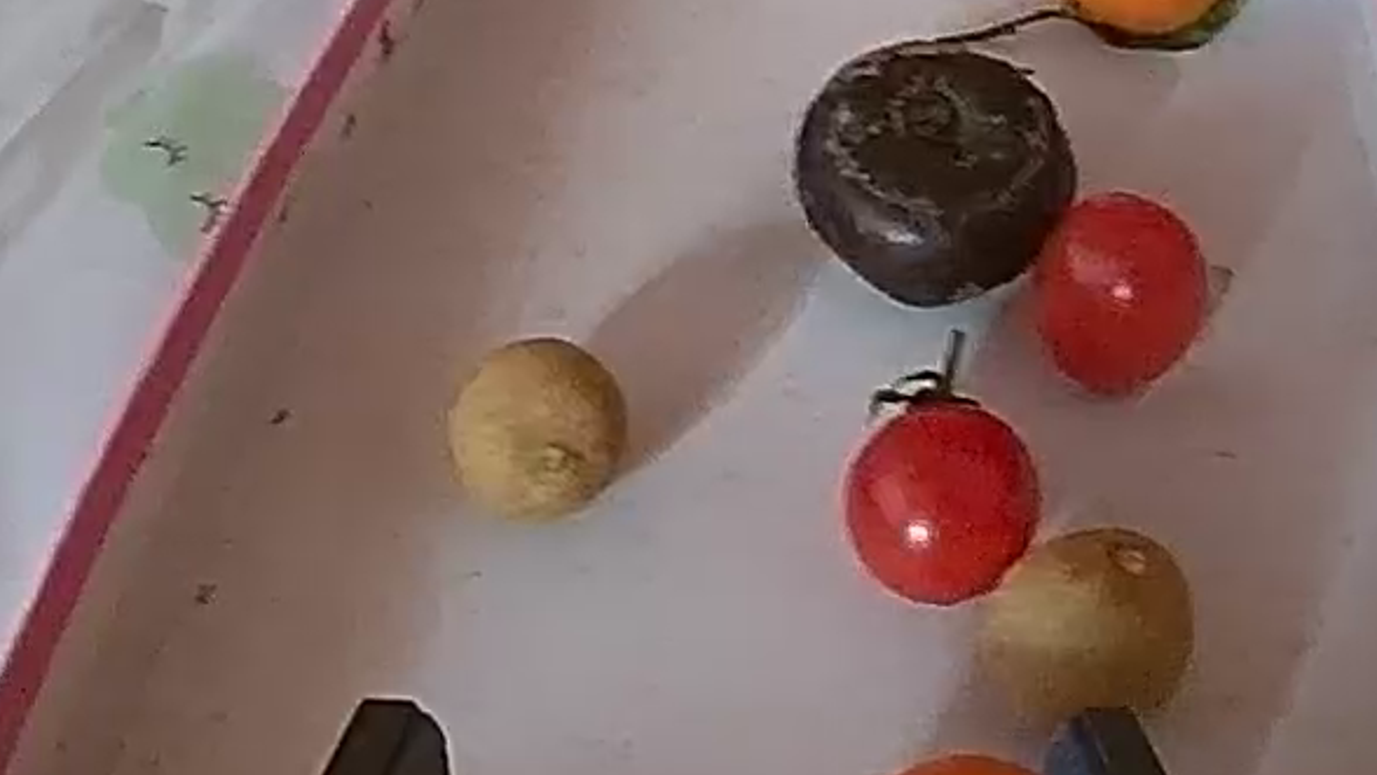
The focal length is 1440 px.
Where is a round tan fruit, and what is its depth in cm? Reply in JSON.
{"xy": [535, 417], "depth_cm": 18.4}
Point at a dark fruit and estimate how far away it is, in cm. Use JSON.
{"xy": [937, 165], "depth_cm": 21.6}
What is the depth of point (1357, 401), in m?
0.219
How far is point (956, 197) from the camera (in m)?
0.212
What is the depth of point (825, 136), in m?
0.221
